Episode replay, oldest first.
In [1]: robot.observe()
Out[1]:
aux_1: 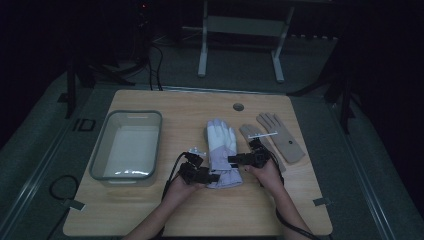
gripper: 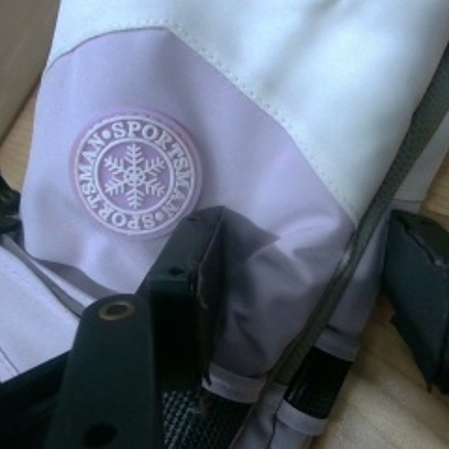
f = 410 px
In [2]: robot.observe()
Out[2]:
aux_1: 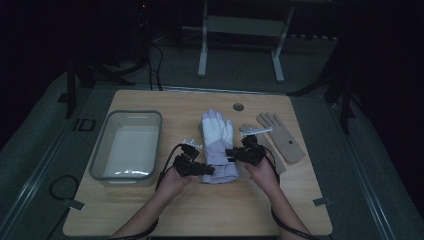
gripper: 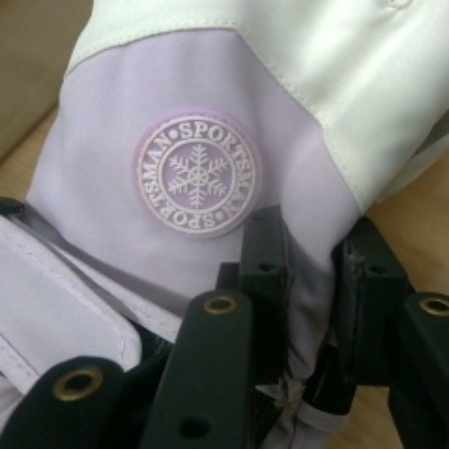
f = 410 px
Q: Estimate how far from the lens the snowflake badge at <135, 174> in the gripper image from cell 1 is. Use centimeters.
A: 10.2 centimeters
